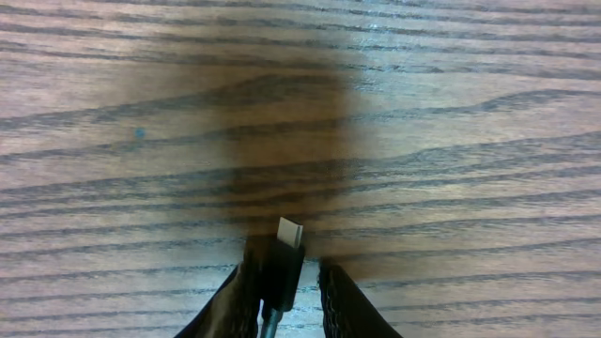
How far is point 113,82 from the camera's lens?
87 millimetres

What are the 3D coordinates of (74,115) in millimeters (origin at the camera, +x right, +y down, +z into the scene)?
(-66, -15, 89)

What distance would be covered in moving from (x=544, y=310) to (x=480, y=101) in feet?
0.256

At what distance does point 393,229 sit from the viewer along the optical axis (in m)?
0.098

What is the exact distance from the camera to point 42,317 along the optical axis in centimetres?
10.5

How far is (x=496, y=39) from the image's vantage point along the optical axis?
85 millimetres

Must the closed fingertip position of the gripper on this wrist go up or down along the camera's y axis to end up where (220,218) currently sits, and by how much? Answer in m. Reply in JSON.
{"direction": "up", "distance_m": 0.019}

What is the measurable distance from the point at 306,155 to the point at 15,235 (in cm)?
9.8

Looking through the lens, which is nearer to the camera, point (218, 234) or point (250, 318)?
point (250, 318)

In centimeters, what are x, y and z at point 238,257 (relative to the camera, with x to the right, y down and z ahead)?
(-2.0, 3.0, 10.0)

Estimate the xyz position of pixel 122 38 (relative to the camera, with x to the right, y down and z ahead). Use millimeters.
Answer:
(-49, -36, 85)

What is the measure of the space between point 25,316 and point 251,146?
0.100 m

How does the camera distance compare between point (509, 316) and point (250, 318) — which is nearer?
point (250, 318)

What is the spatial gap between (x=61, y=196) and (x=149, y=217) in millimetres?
28

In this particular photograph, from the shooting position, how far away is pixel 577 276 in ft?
0.336

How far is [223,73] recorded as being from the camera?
0.087 meters

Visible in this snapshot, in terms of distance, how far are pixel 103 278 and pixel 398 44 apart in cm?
11.9

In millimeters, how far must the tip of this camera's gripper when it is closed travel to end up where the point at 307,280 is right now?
8

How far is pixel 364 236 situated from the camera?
99mm

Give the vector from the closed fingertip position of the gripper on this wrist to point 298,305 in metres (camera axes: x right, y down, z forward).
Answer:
(0.000, 0.012, 0.009)

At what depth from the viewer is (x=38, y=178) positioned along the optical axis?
3.68 inches

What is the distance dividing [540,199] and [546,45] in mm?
47

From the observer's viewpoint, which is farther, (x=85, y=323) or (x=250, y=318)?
(x=85, y=323)

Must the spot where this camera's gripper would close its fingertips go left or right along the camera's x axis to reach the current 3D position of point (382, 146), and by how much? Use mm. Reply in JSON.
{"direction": "right", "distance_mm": 26}

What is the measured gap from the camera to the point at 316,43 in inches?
3.36
